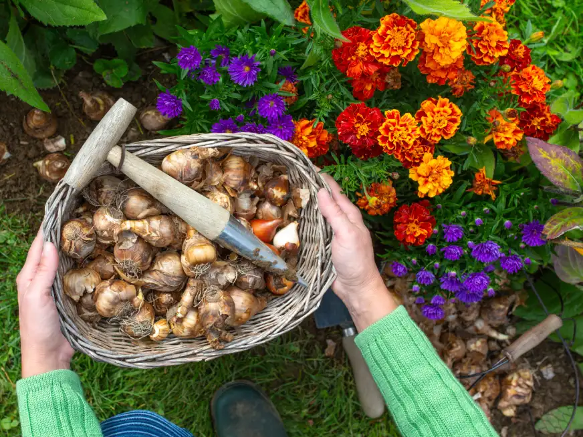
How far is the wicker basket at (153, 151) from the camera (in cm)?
75.2
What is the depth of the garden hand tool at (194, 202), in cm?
72.8
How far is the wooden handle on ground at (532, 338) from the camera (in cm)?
94.2
